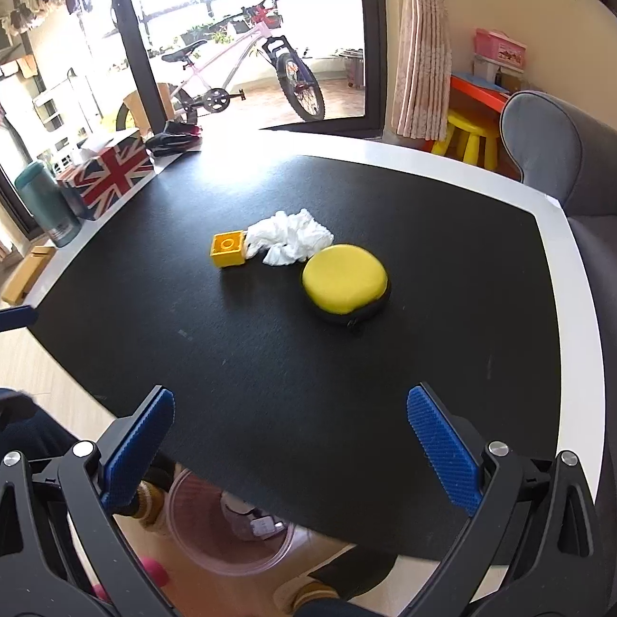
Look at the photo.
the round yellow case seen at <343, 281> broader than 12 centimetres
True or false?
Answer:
false
